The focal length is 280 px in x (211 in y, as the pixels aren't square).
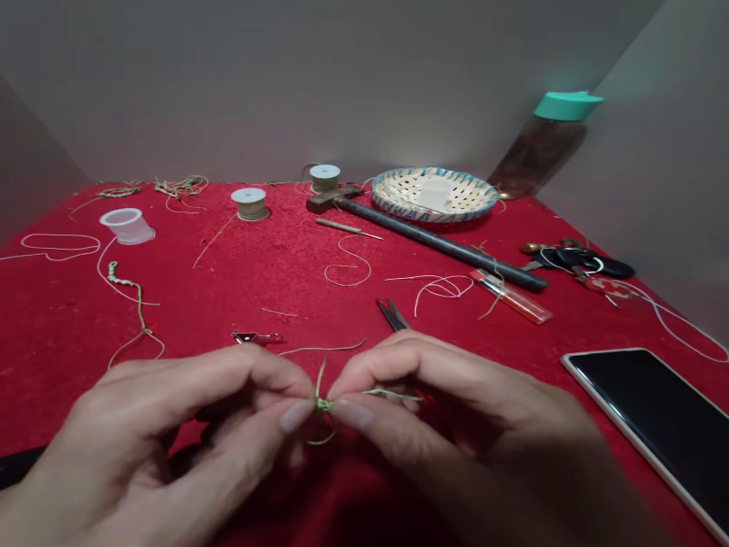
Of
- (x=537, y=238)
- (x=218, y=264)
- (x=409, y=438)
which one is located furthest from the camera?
(x=537, y=238)

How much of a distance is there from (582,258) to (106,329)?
538 mm

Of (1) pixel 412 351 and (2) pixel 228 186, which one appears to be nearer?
(1) pixel 412 351

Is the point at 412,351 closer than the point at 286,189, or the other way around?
the point at 412,351

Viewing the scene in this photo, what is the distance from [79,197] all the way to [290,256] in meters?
0.42

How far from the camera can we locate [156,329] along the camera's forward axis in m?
0.24

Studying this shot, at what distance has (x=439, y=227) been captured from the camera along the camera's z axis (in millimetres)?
420

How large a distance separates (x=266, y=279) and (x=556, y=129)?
485 mm

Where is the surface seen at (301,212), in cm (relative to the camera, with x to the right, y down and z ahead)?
(-9.6, -12.4, 40.9)

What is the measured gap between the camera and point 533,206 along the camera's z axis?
1.608 feet

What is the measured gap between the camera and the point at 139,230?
0.32 metres

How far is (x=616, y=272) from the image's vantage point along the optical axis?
388 mm

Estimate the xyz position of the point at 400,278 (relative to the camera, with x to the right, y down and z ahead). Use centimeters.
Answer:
(3.9, 0.5, 33.4)

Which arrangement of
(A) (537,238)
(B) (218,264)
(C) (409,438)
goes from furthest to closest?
(A) (537,238) → (B) (218,264) → (C) (409,438)

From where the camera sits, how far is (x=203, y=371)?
88 mm

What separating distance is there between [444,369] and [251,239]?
31.7cm

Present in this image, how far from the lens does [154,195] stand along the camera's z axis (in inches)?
15.94

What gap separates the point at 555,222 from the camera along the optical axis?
0.46 meters

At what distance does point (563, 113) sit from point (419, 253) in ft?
0.95

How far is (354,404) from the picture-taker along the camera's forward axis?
10.8 cm

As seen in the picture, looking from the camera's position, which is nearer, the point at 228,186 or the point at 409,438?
the point at 409,438

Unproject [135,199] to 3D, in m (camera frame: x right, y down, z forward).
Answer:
(-0.384, -0.166, 0.393)

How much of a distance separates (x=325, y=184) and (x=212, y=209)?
191 mm
